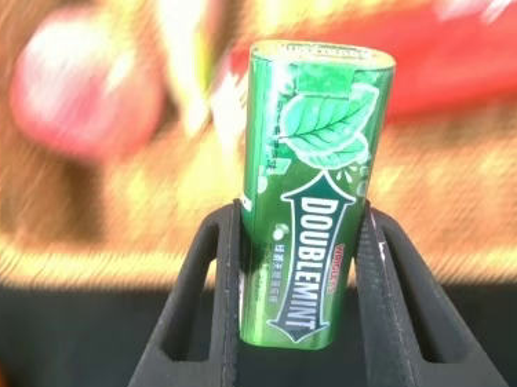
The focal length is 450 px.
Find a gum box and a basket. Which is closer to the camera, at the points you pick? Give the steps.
Gum box: at (308, 194), depth ≈ 10.6 cm
Basket: at (445, 194), depth ≈ 24.7 cm
Comparison: 10.6 < 24.7
Closer to the camera: gum box
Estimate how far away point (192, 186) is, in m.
0.267
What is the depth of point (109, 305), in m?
0.278
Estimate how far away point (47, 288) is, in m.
0.285
